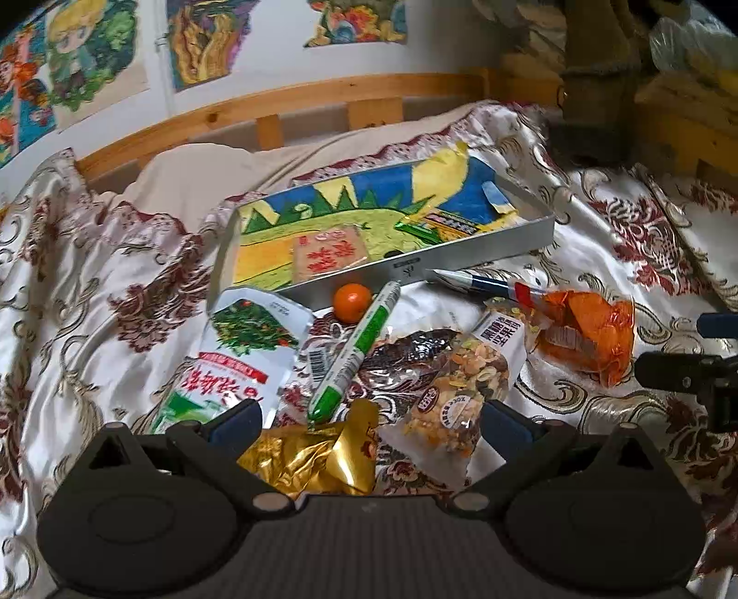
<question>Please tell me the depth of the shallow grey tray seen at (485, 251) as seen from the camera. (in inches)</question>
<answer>The shallow grey tray seen at (485, 251) sits about 11.9 inches away.</answer>
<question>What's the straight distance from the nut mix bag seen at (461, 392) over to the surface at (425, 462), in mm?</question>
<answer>Estimated: 47 millimetres.</answer>
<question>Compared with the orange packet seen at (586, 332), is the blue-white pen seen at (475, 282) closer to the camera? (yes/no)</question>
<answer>no</answer>
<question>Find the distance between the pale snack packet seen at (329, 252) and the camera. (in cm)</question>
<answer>Maybe 33.5 centimetres.</answer>
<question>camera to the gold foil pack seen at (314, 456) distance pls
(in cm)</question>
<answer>Approximately 19.0 centimetres.</answer>
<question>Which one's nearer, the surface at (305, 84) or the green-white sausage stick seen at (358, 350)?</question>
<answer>The green-white sausage stick seen at (358, 350) is the nearer one.</answer>
